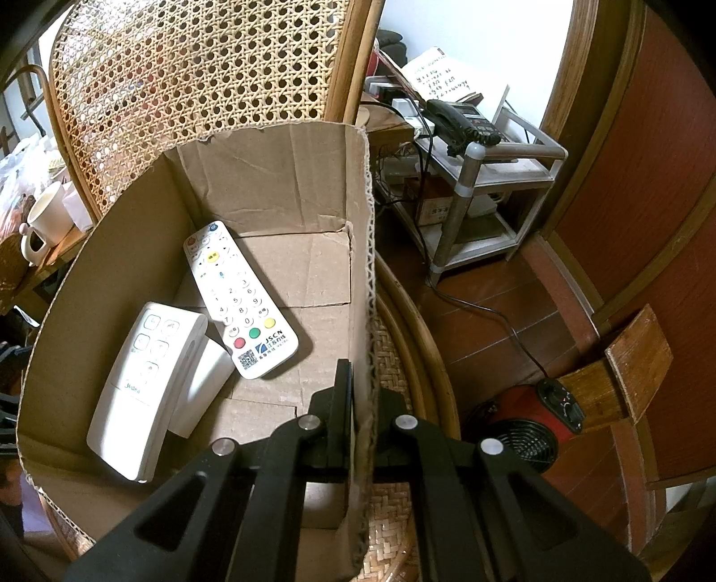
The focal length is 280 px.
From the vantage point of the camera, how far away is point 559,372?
1.989ft

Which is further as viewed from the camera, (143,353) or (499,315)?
(499,315)

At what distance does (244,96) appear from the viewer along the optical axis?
0.175m

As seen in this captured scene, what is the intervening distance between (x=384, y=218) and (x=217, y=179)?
713mm

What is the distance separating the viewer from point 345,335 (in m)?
0.185

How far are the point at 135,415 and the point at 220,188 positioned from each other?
17.8 cm

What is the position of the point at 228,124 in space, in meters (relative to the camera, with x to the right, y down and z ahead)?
(-0.115, -0.157, 0.193)

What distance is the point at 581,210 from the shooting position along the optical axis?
63.1 centimetres

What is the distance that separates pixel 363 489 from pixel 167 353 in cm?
13.1

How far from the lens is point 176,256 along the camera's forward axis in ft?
0.643

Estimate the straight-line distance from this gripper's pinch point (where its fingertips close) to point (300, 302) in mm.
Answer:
86

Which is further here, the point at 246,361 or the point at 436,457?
the point at 246,361

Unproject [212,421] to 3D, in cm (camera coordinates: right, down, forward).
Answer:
(-9.3, 7.9, 14.8)

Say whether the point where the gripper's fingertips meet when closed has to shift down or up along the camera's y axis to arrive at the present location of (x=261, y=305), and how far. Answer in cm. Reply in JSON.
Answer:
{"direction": "up", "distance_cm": 3.2}

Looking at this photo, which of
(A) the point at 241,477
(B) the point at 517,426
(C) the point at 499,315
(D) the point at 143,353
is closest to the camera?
(A) the point at 241,477

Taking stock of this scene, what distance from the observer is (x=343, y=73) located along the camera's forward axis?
160 mm

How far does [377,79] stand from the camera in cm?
58.1

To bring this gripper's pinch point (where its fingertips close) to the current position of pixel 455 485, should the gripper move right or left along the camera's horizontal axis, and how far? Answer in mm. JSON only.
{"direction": "right", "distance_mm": 23}

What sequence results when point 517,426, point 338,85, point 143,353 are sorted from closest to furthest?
point 143,353 < point 338,85 < point 517,426

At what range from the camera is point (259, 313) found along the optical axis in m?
0.169

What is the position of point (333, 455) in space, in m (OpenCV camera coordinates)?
(-0.007, 0.044, 0.068)

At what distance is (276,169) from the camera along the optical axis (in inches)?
7.20

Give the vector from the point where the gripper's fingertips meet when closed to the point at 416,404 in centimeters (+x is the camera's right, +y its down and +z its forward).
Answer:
(3.7, 3.1, 3.5)

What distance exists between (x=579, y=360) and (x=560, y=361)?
3.49 inches

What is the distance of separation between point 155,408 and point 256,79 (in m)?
0.247

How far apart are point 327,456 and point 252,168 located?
0.195 m
